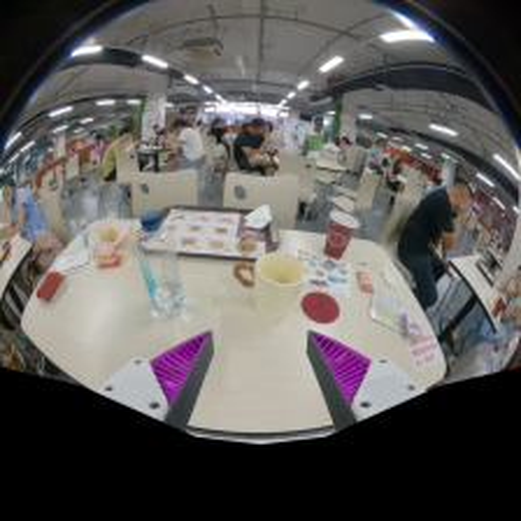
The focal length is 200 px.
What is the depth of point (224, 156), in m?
3.498
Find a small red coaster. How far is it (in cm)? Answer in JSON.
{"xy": [322, 308], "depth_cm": 42.8}
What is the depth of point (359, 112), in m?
5.136
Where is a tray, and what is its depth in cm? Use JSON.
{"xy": [270, 236], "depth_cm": 59.7}
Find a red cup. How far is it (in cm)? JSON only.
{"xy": [343, 226], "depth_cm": 51.7}
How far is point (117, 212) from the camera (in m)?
2.157
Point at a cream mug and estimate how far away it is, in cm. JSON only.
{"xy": [287, 275], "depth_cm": 41.1}
